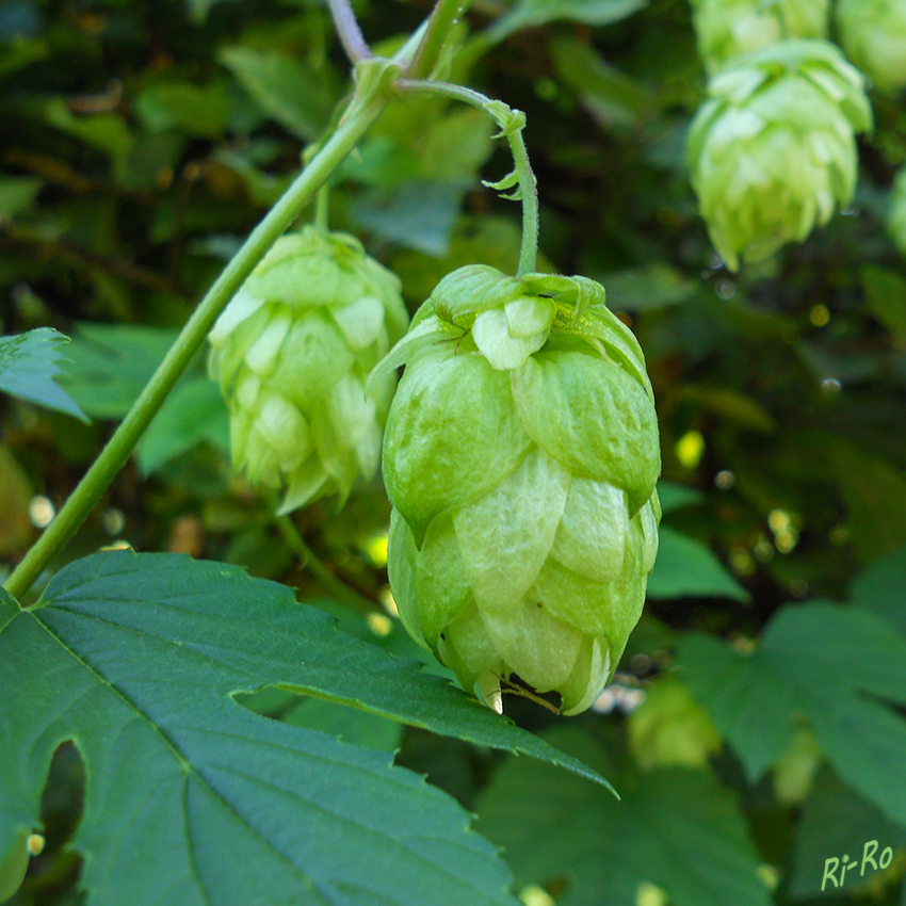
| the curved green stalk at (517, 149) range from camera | 11.4 centimeters |
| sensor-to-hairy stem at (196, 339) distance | 12.1 centimeters |
